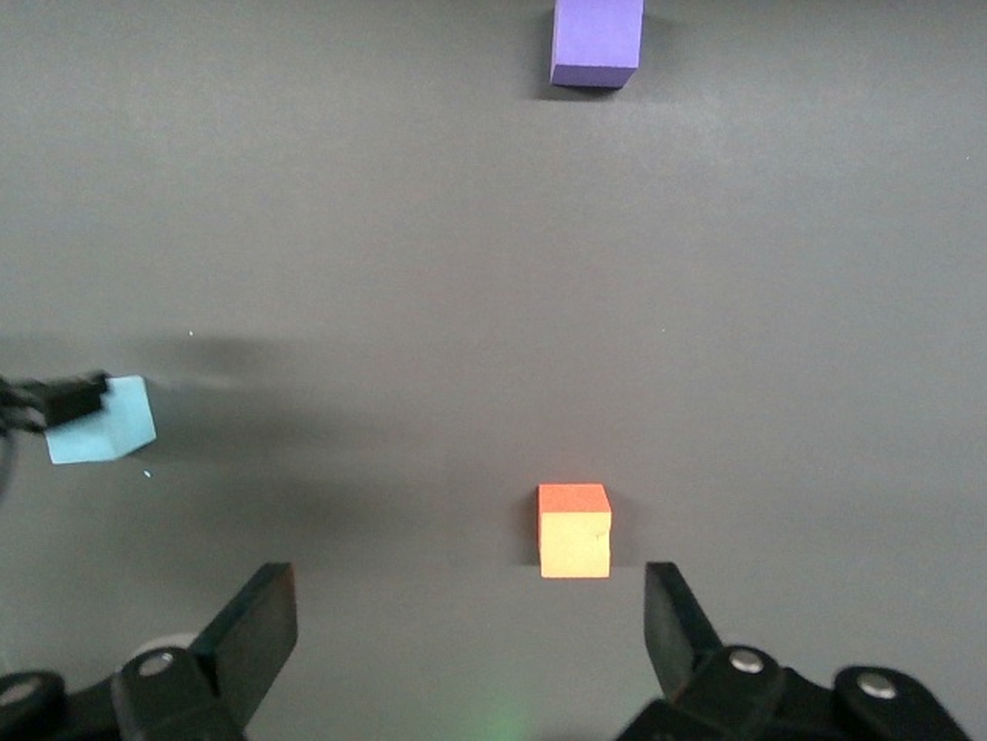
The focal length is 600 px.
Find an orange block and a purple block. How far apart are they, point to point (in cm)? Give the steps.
Orange block: at (574, 533), depth ≈ 52.2 cm
Purple block: at (594, 40), depth ≈ 43.7 cm
Difference across the image ≈ 38.5 cm
Depth difference = 52.2 - 43.7 = 8.5 cm
Total distance = √(difference across the image² + depth difference²) = √(38.5² + 8.5²) = 39.4 cm
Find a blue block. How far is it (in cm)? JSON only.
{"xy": [101, 420], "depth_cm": 50.8}
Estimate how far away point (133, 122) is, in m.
0.510
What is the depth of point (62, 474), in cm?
58.3
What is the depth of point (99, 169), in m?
0.519
